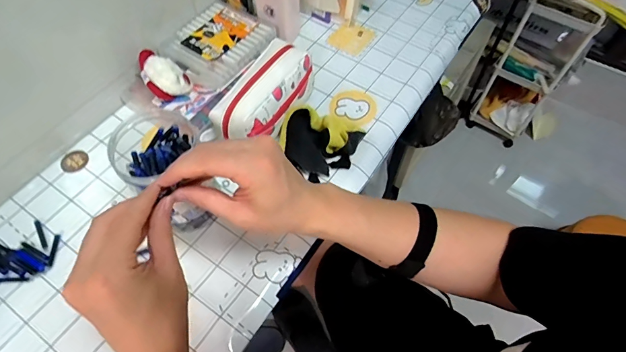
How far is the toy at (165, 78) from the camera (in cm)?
60.0
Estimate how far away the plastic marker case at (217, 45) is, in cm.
66.8
